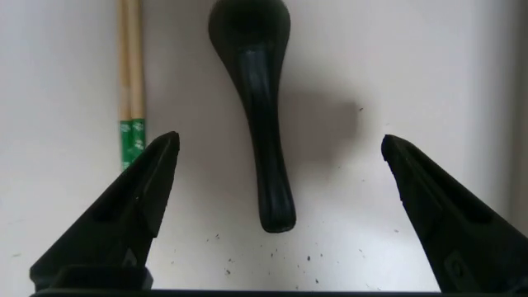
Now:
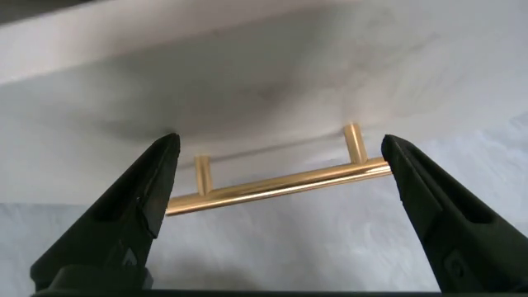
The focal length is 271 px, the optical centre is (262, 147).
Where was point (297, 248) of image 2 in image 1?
hidden
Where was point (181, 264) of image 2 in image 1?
hidden
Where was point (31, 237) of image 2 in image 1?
out of view
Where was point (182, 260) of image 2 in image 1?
hidden
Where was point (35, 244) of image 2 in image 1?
out of view
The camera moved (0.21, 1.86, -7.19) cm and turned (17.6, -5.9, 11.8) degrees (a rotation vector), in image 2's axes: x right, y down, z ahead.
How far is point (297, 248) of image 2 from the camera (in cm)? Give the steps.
In image 1: hidden, so can't triangulate
Depth by eye ≈ 57.5 cm
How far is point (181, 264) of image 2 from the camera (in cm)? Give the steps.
In image 1: hidden, so can't triangulate
Depth by eye ≈ 60.0 cm
